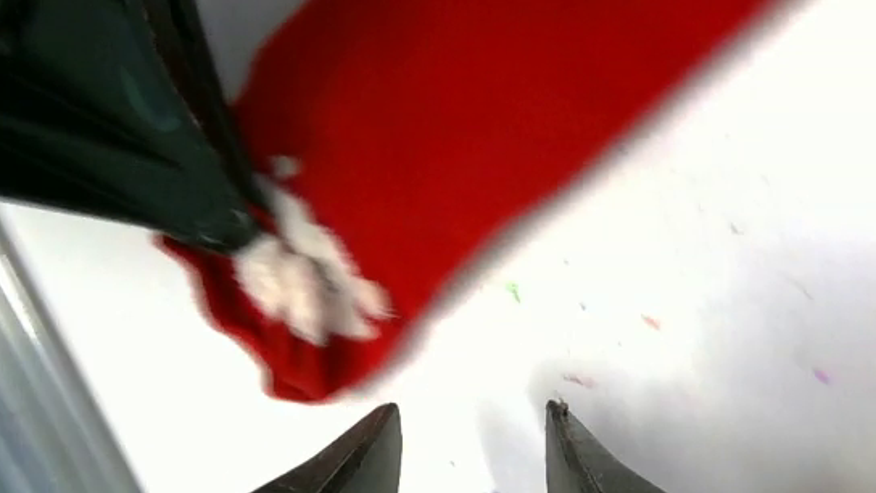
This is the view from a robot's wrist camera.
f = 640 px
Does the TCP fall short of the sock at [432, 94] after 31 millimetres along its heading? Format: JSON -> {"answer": true}
